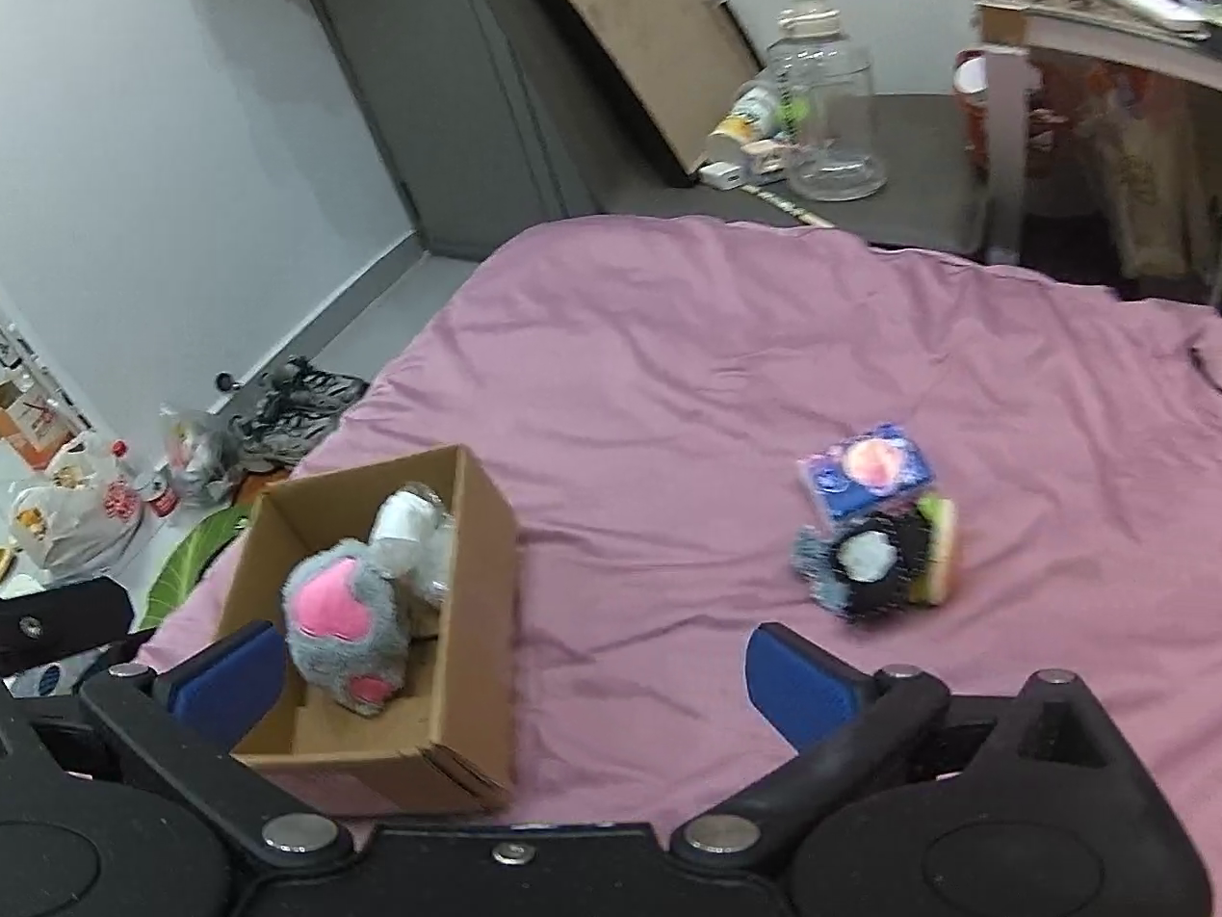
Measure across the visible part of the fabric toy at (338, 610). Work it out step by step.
Actual size ≈ 10.3 cm
Opposite edges: (323, 553), (368, 716)
Apparent size = √((368 - 323)² + (716 - 553)²) = 169 px
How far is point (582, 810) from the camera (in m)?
0.338
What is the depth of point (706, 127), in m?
0.860
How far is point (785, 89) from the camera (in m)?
0.683
